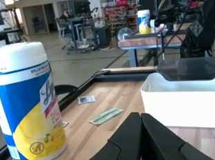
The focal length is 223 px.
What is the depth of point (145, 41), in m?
1.750
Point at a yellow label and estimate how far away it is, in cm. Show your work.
Location: (39, 133)
Opposite edges: (13, 137), (62, 126)
Apparent size = √((62 − 13)² + (137 − 126)²) = 50 px
True size ≈ 8.4 cm
Depth = focal length × true size / apparent size = 223 × 8.4 / 50 = 37.5 cm
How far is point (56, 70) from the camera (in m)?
3.763
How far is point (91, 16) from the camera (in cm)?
485.1
